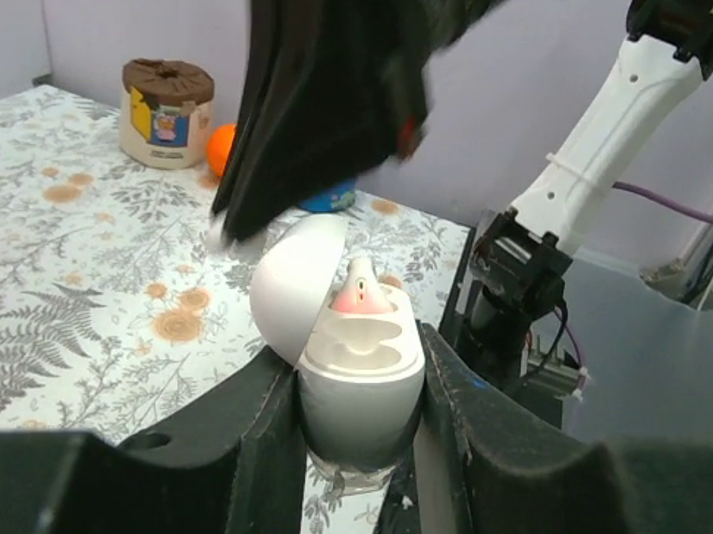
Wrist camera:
Q: Is point (x=618, y=63) or is the white charging case located at (x=348, y=361) the farther one from the camera?
A: Point (x=618, y=63)
Q: Taking point (x=304, y=187) as the closer one, how much farther is point (x=143, y=27)?
A: About 60.1cm
Q: How much farther into the scene does point (x=547, y=6) lie than point (x=304, y=330)?
A: About 59.2cm
Q: Distance of point (x=423, y=123) from the lens?
A: About 26.1cm
